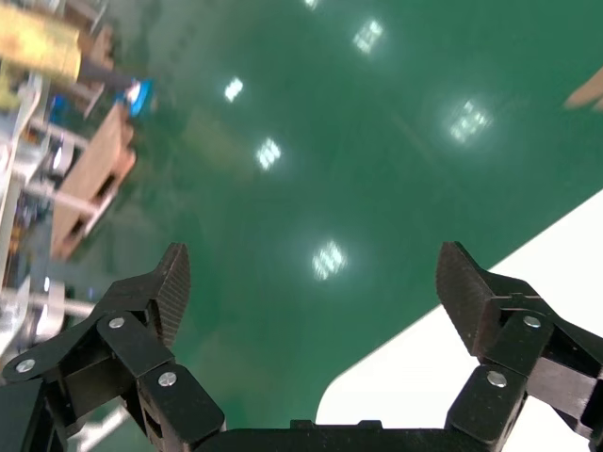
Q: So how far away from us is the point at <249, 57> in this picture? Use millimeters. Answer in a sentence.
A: The point at <249, 57> lies at roughly 684 mm from the camera.
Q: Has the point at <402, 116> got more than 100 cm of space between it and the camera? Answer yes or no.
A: no
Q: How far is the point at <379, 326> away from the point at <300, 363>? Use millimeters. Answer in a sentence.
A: Measured point to point, the point at <379, 326> and the point at <300, 363> are 106 mm apart.
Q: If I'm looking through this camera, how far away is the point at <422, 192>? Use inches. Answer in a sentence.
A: Along the camera's viewing axis, the point at <422, 192> is 15.4 in out.
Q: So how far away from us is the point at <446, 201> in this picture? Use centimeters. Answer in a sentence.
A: Seen from the camera, the point at <446, 201> lies at a depth of 37.2 cm.
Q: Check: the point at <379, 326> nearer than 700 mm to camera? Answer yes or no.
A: yes
